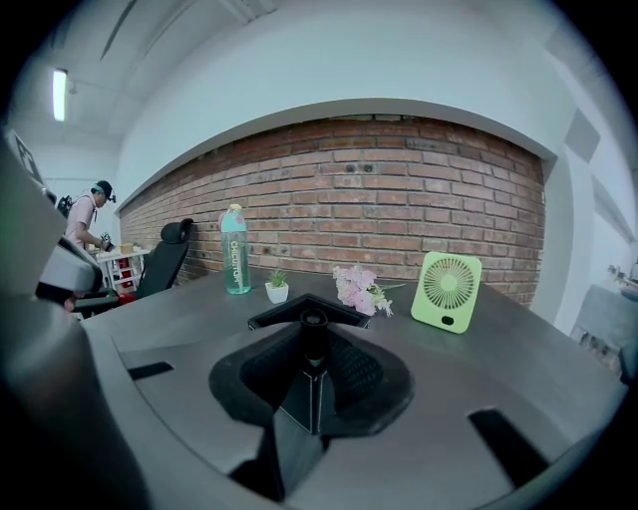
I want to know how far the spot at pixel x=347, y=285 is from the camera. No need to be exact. I'd estimate 38 centimeters.
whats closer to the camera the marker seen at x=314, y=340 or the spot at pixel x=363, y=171 Pretty sure it's the marker seen at x=314, y=340.
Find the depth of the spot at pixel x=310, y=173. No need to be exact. 60 centimeters.
